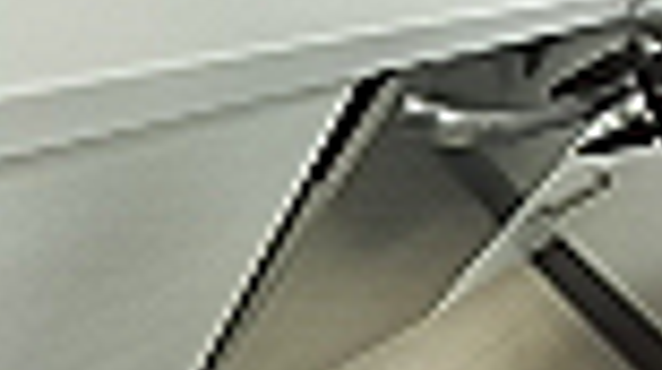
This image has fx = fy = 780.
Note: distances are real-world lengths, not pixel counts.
### Say how far point 373,339 is from point 107,116. No need to be exact. Tell me briefly.
Estimated: 1.0m.

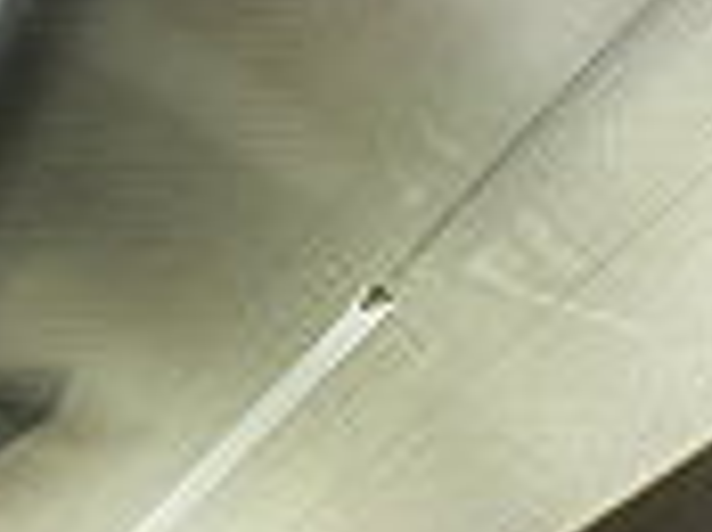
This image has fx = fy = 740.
### Say how far point 437,486 is from point 552,167. No need to be exact. Tell me briefly.
Estimated: 0.4m.

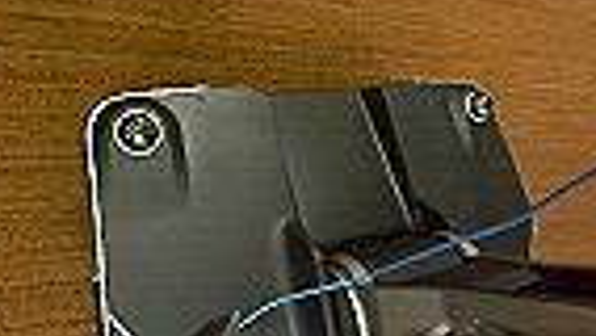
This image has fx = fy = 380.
### Say how far point 300,157 is from point 467,153. No need to be exact. Tell me briefly.
Estimated: 0.3m.

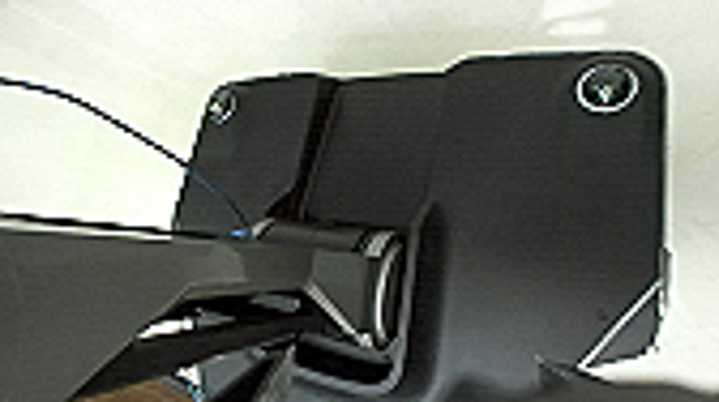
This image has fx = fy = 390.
### Say how far point 370,113 is from point 378,288. No need to be exact. Tell me briefly.
Estimated: 0.3m.

